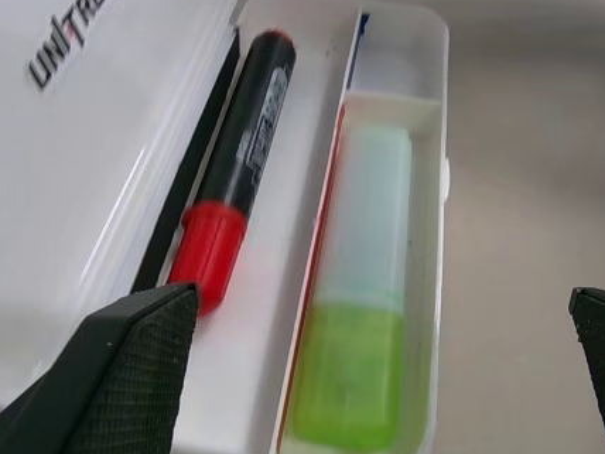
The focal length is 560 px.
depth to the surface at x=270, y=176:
20.0 cm
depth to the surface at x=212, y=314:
16.8 cm
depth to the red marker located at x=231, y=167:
17.7 cm
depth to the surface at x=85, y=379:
6.6 cm
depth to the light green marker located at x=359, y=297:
15.6 cm
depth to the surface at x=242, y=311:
16.8 cm
